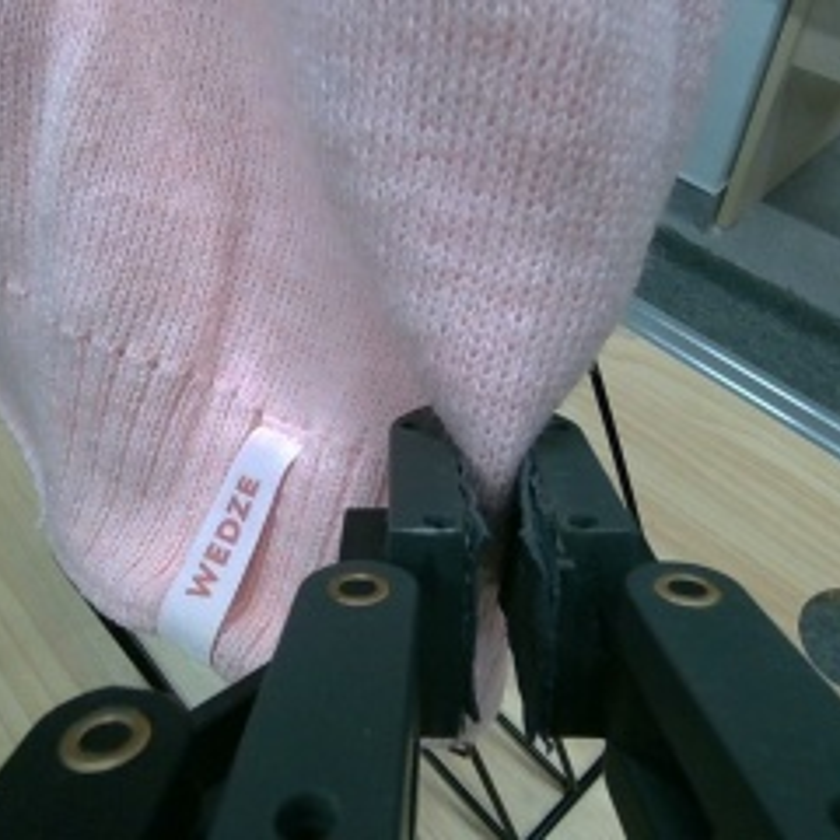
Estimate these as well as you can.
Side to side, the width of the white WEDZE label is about 1.0 cm.
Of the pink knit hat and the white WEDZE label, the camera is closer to the pink knit hat.
